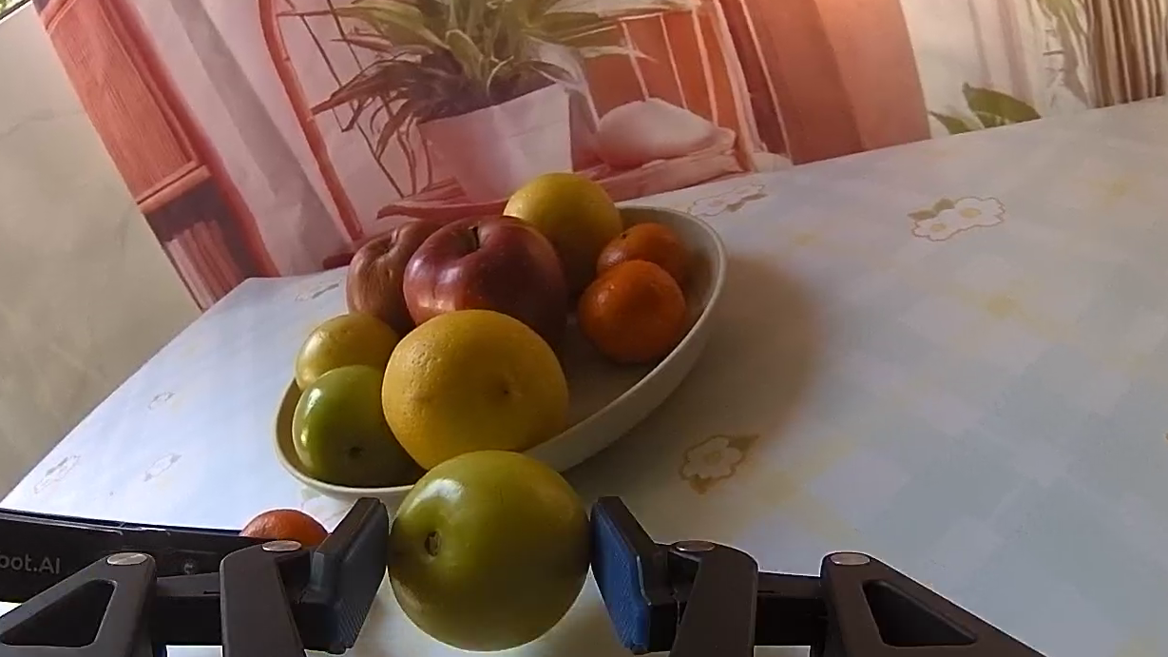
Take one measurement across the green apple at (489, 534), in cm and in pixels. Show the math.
True size ≈ 4.1 cm
Edges: (483, 652), (494, 450)
Size in the image = √((494 − 483)² + (652 − 450)²) = 202 px
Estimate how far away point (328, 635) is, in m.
0.095
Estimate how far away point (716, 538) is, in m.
0.176
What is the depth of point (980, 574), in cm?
12.6
